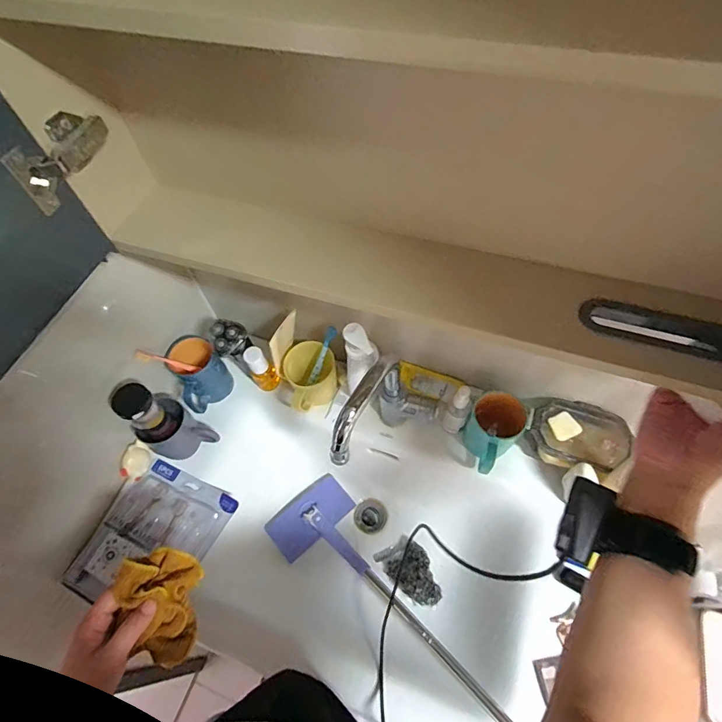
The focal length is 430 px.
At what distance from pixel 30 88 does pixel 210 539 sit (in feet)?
1.986

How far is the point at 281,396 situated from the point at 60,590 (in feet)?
1.423

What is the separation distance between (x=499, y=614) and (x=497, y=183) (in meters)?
0.615

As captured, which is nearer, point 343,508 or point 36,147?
point 36,147

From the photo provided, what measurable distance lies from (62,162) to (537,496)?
764mm

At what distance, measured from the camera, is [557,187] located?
1.712 feet

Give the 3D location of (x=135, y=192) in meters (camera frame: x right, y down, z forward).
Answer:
(-0.284, -0.212, 0.543)

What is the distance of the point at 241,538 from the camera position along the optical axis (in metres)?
0.770

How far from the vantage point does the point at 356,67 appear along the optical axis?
450mm

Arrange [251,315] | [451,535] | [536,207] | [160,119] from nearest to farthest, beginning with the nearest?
[160,119] < [536,207] < [451,535] < [251,315]

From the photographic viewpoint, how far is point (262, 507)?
0.794m

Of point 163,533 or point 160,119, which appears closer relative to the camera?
point 160,119

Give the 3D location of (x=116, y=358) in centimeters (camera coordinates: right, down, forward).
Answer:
(-37.1, -0.3, 65.6)

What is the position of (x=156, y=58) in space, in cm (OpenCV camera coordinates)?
(-19.7, -29.0, 41.5)

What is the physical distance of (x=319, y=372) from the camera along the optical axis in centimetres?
76.3

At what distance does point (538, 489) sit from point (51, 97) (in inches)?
31.51

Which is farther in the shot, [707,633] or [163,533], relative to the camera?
[707,633]

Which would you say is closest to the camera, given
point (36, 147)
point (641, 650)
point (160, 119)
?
point (641, 650)

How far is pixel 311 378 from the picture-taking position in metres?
0.762

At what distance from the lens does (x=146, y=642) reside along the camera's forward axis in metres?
0.419

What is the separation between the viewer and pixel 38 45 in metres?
0.379

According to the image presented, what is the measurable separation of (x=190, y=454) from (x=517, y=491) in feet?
1.841

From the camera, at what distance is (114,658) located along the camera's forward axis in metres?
0.393
